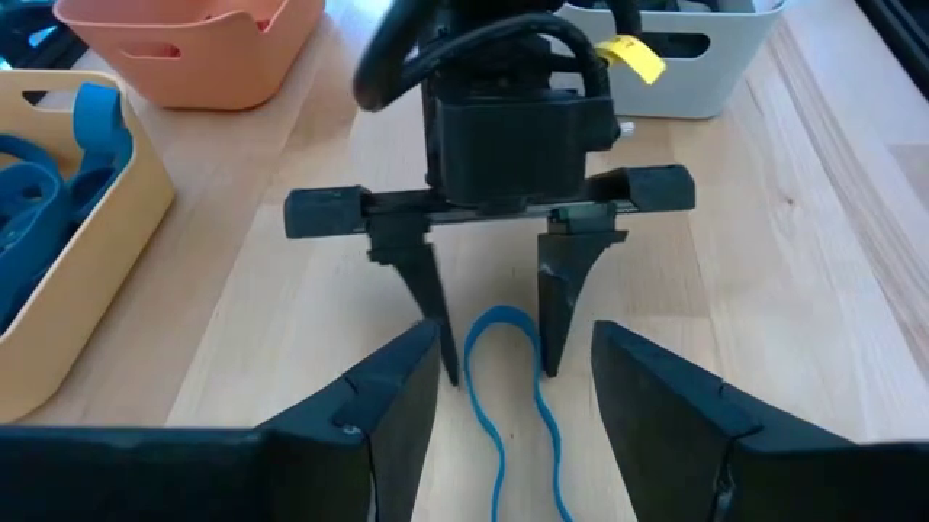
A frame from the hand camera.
Input: Image-space vertical direction needed to move the yellow basket seen at (47, 335) onto the grey basket seen at (688, 94): up or down?
[1] down [2] up
Output: 2
Input: In terms of the image's left and right, which way does the yellow basket seen at (47, 335) go to reach the orange basket seen at (201, 52)?
[1] right [2] left
Output: 1
Input: Quick one: in the image, is the grey basket seen at (688, 94) right of the orange basket seen at (201, 52) or left of it?
[1] left [2] right
Output: 2
Input: In this photo, which way must the yellow basket seen at (47, 335) travel vertically to reach the orange basket seen at (201, 52): up or down?
[1] down [2] up
Output: 2
